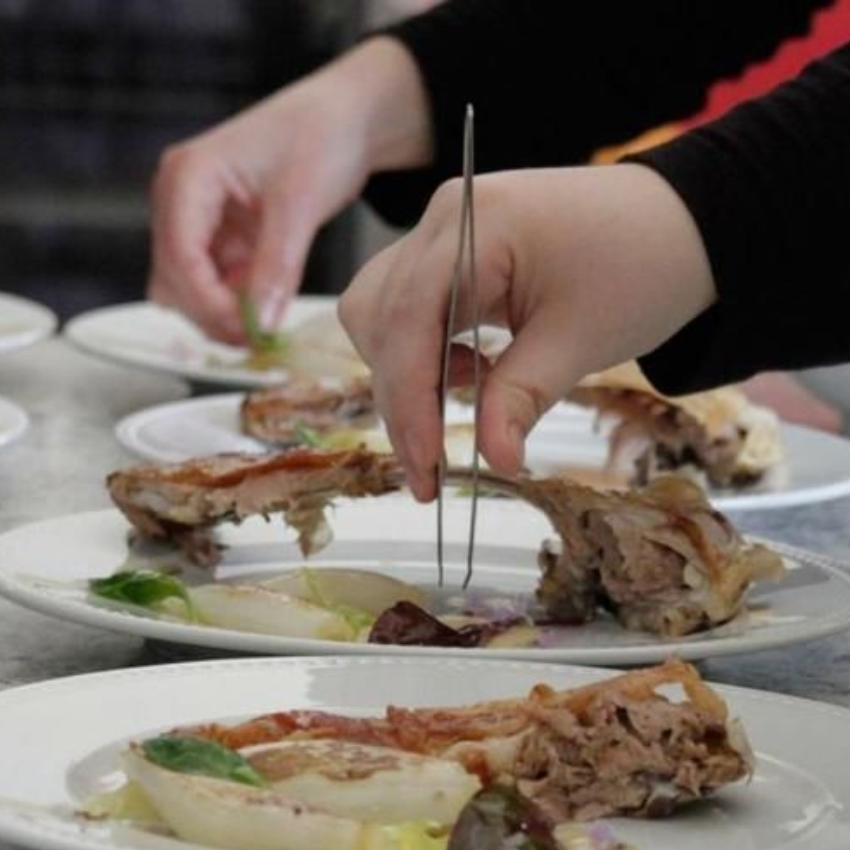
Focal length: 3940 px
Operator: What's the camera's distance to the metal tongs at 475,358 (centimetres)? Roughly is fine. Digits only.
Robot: 110
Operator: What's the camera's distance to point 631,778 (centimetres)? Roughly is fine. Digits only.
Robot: 92
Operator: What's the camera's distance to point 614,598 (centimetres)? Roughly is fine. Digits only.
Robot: 114
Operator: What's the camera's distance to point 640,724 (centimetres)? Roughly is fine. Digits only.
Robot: 92
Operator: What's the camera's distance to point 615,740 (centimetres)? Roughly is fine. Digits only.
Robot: 92
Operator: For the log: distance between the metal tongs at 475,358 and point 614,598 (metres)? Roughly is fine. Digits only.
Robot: 0.09
